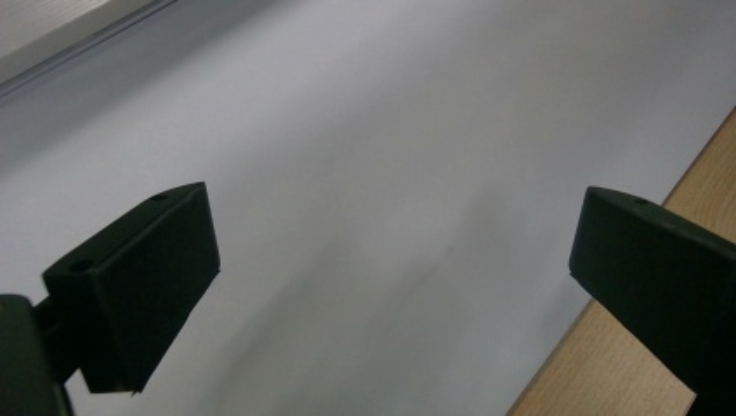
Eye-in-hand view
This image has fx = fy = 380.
I need to know: is pixel <295, 219> nearer the camera than pixel <625, 222> is? No
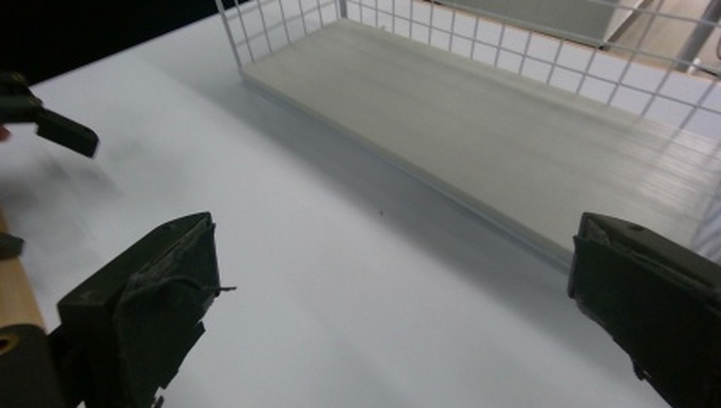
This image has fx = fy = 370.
I need to know: is pixel <116, 179> nearer the camera than pixel <565, 245> is? No
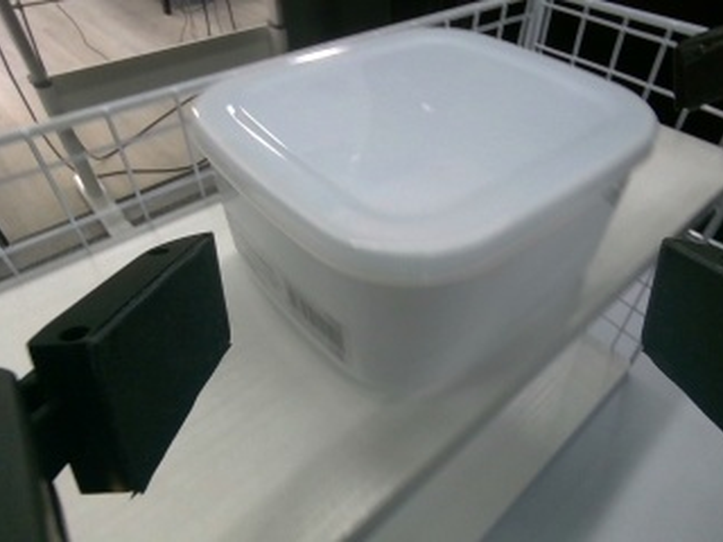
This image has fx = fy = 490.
I need to know: is pixel <279, 466> nearer the camera than pixel <514, 50> is? Yes
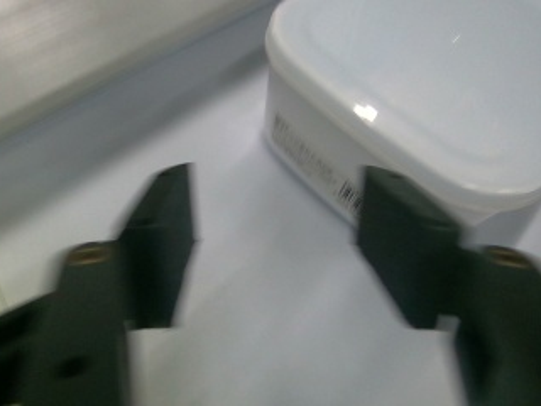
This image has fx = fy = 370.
I need to know: is pixel <443, 104> nearer the camera than pixel <92, 345> is? No
